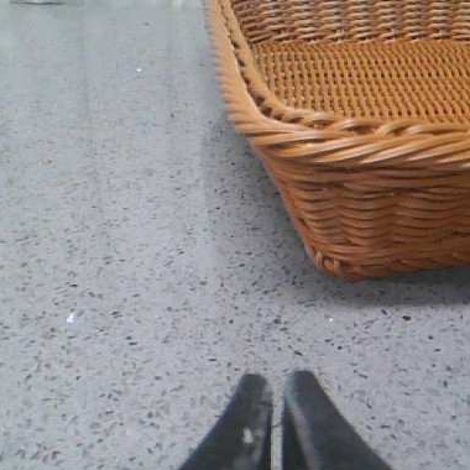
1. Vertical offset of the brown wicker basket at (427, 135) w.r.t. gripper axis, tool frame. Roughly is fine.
Approximately 5 centimeters up.
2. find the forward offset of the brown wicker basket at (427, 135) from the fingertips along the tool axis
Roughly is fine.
7 centimeters more.
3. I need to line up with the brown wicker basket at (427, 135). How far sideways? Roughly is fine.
From here, 4 centimeters to the right.
